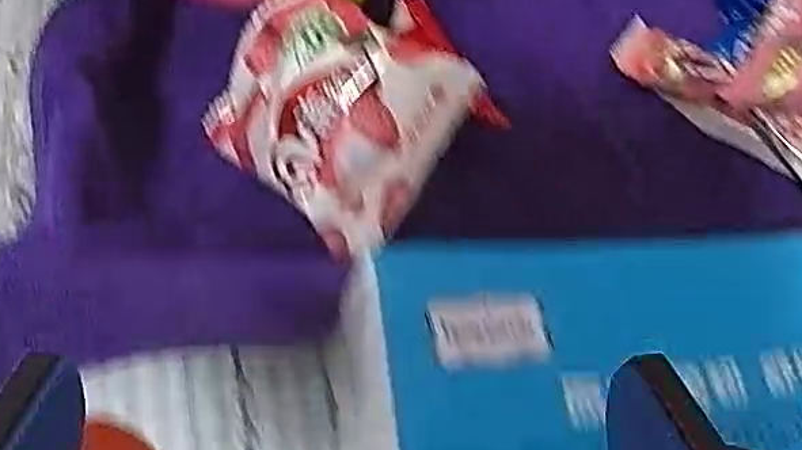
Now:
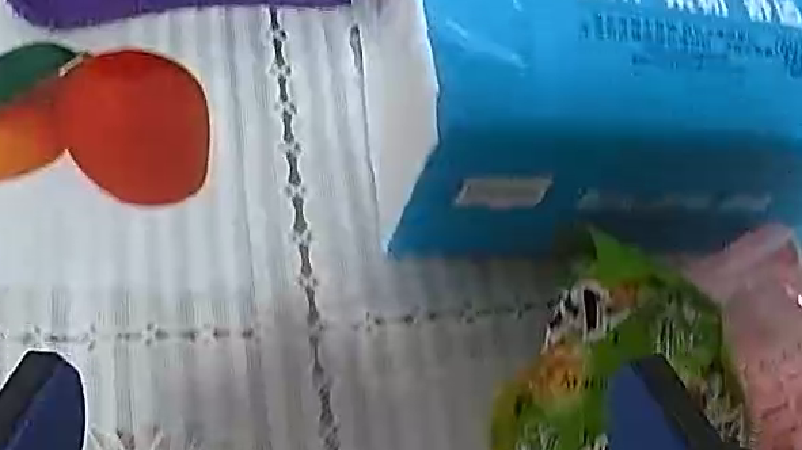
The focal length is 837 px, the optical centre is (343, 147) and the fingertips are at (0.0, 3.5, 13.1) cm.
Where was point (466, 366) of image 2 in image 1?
out of view
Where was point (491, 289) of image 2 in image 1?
out of view
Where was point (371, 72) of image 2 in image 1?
[346, 446]
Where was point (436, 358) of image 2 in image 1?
out of view
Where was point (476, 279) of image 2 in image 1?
out of view
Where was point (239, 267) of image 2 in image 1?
out of view
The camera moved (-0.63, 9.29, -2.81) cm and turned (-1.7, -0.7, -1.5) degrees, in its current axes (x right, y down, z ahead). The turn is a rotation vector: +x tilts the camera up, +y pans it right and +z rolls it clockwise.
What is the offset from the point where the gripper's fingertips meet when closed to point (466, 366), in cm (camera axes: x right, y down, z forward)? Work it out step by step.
Match in image 1: out of view, so can't triangulate
Depth ≈ 20.4 cm
Right of the camera ≈ 3.1 cm
Down from the camera ≈ 5.5 cm
Offset = (right, down, depth) − fingertips = (3.1, 5.5, 20.4) − (0.0, 3.5, 13.1) = (3.1, 2.0, 7.3) cm
If I closed now, would that point be between the fingertips? no
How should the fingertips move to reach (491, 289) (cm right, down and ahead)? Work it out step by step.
Match in image 1: out of view, so can't triangulate
Depth ≈ 21.7 cm
Right of the camera = (x − centre x) × depth ÷ focal length = (491 − 343) × 21.7 ÷ 837 = 3.8 cm
Down from the camera = (y − centre y) × depth ÷ focal length = (289 − 147) × 21.7 ÷ 837 = 3.7 cm
Offset = (right, down, depth) − fingertips = (3.8, 3.7, 21.7) − (0.0, 3.5, 13.1) = (3.8, 0.2, 8.6) cm
If I closed now, would that point be between the fingertips? no
